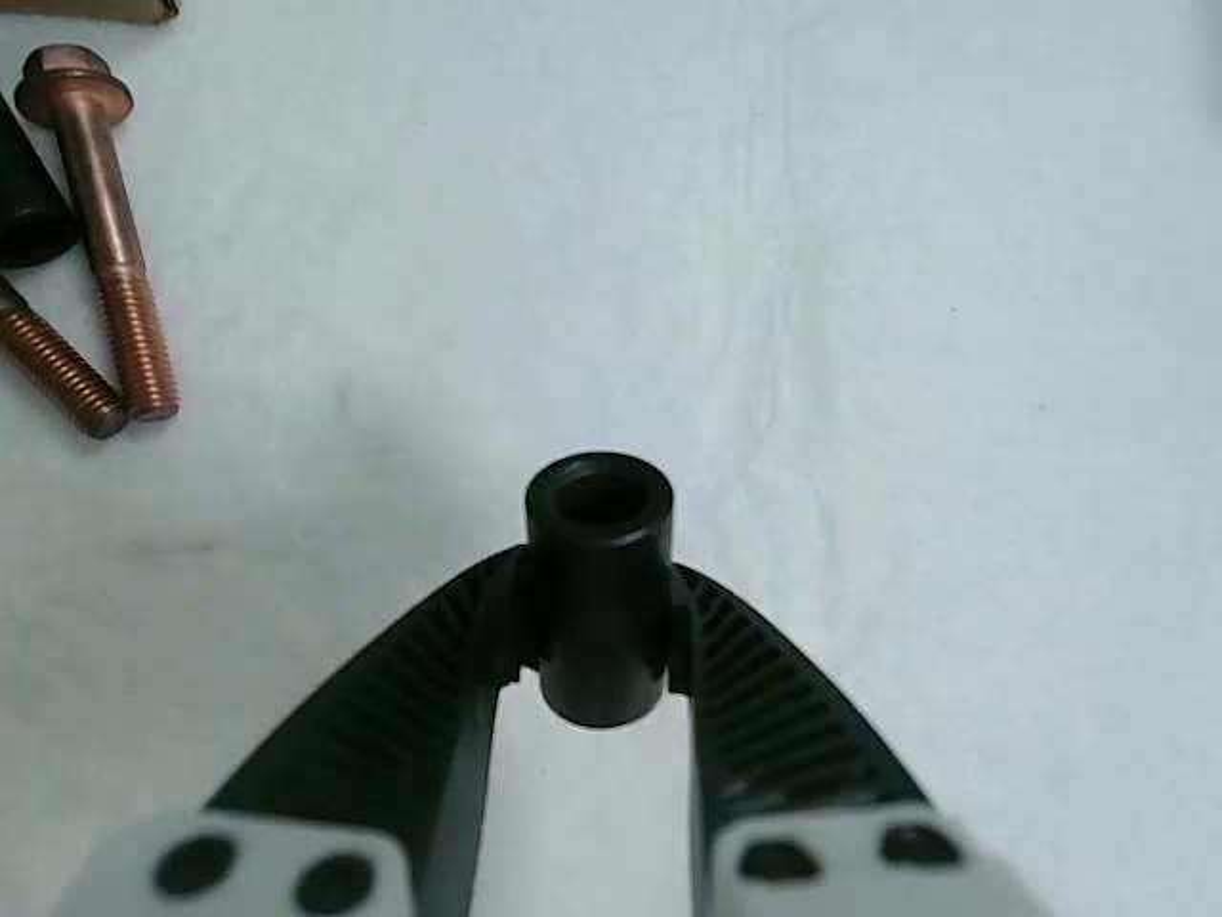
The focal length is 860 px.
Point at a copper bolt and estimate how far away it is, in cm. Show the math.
Position in the image: (69, 94)
Opposite edges: (55, 47), (171, 364)
Span in the image = √((171 − 55)² + (364 − 47)²) = 338 px
Real span ≈ 6.5 cm
Distance from the camera = focal length × real span ÷ span in the image = 860 × 6.5 ÷ 338 = 16.5 cm
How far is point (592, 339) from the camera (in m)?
0.18
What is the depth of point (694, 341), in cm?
18.7
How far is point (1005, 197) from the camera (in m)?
0.20
